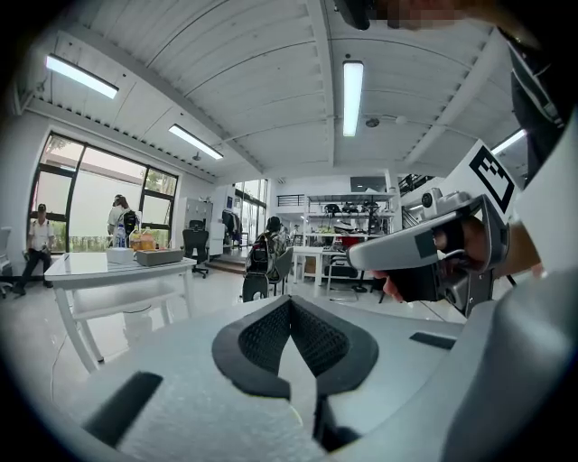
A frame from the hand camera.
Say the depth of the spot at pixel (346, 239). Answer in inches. Measured from the camera, the spot at pixel (346, 239) is 120 inches away.
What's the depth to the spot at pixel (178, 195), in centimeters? The depth of the spot at pixel (178, 195) is 325 centimeters.
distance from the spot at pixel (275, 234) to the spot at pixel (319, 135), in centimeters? Straight-line distance, the spot at pixel (275, 234) to the spot at pixel (319, 135): 216 centimeters.
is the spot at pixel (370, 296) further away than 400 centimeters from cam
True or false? False
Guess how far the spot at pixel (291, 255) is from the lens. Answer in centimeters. Relative to the camera, the spot at pixel (291, 255) sits at a depth of 173 centimeters.
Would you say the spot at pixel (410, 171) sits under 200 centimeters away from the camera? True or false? False
